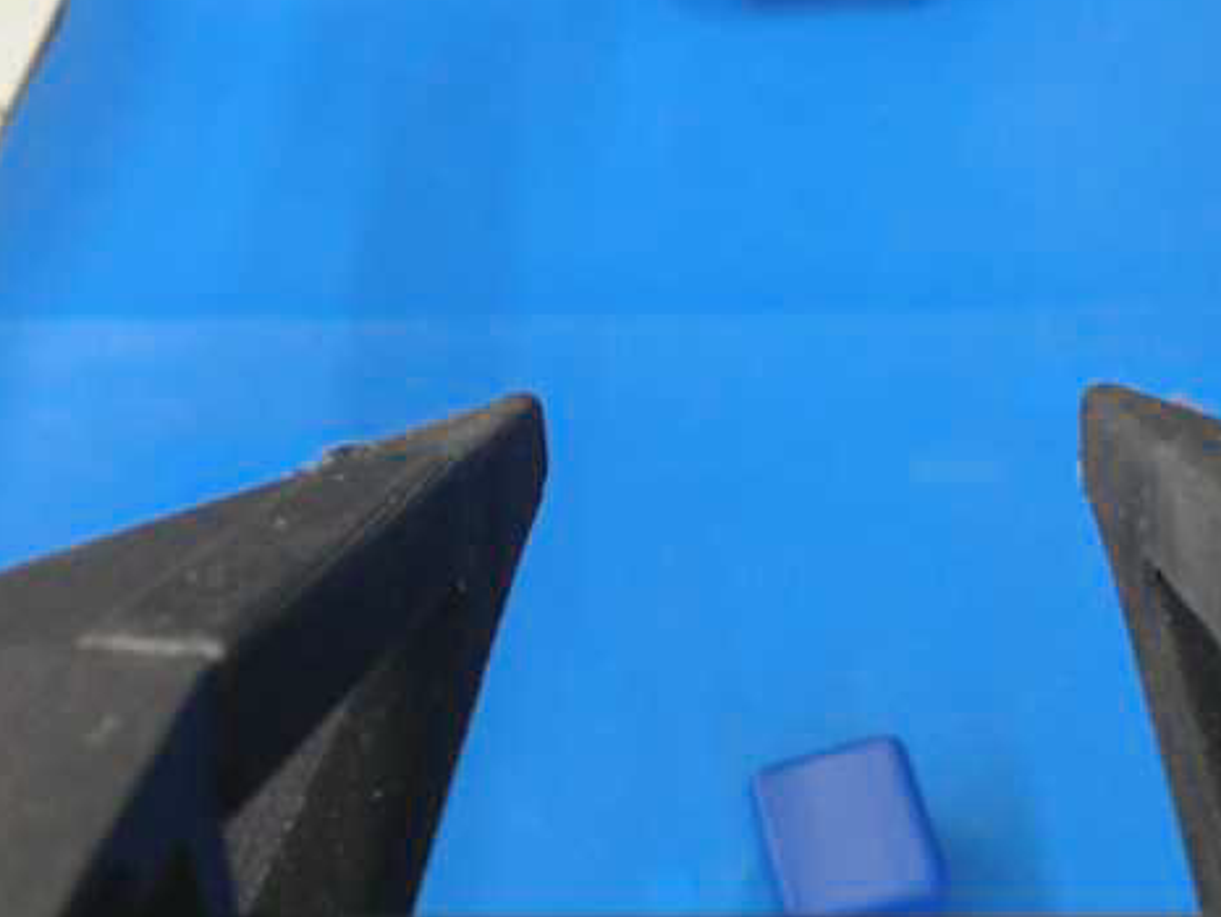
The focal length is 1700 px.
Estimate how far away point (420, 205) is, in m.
0.591
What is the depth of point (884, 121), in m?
0.612
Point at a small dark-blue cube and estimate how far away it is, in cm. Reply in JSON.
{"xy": [852, 839], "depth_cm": 39.0}
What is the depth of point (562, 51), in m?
0.645
